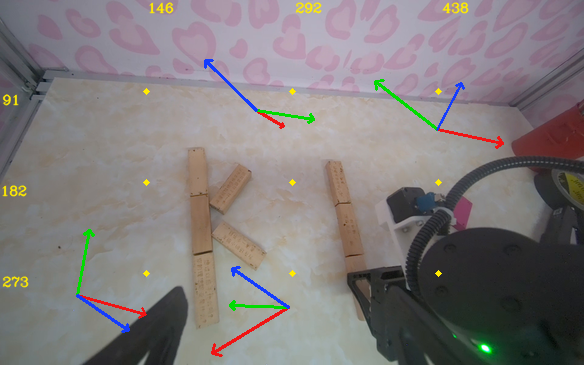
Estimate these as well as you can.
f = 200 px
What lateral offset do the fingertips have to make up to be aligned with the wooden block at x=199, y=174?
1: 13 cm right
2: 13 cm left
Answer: 2
